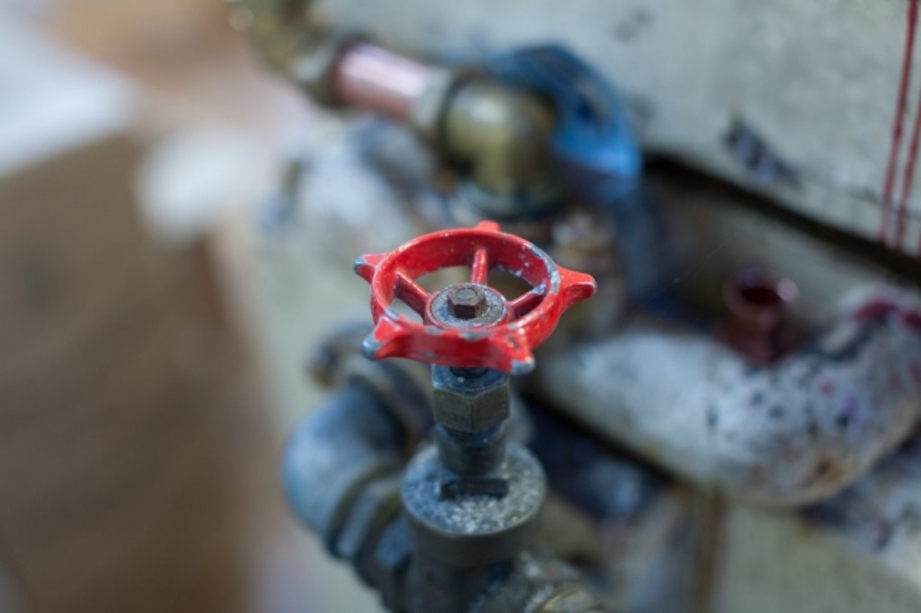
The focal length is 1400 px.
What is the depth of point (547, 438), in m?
0.482
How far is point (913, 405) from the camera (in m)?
0.418
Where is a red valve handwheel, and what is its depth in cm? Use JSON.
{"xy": [468, 331], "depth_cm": 31.8}
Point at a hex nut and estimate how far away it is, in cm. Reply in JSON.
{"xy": [469, 400], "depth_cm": 34.3}
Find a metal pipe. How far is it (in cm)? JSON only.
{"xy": [340, 458], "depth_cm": 43.4}
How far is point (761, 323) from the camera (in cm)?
43.3
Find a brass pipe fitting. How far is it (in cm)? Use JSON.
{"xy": [500, 137], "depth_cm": 44.8}
